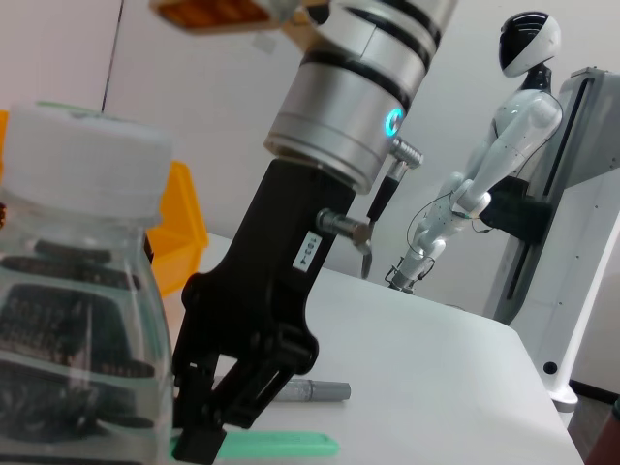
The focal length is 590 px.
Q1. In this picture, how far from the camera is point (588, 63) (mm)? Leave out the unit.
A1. 2321

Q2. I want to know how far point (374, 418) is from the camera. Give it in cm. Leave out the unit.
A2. 41.0

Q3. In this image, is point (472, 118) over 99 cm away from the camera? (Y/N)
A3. Y

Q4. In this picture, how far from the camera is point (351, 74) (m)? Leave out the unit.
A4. 0.288

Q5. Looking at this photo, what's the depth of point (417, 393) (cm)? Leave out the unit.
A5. 46.7

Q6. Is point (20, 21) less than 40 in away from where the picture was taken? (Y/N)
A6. Y

